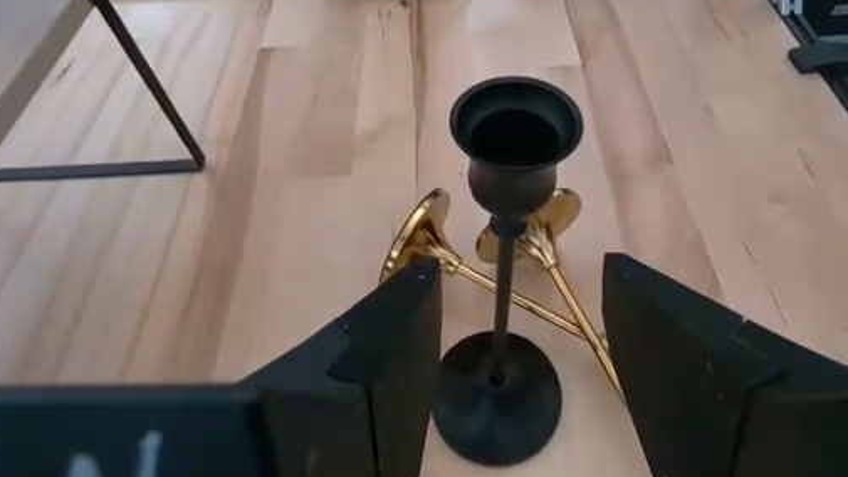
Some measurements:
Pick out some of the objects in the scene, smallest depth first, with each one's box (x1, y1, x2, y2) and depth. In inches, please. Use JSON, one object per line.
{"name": "black candlestick holder", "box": [433, 77, 583, 465], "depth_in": 10.8}
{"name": "gold candlestick holder", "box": [477, 188, 623, 396], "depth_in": 11.7}

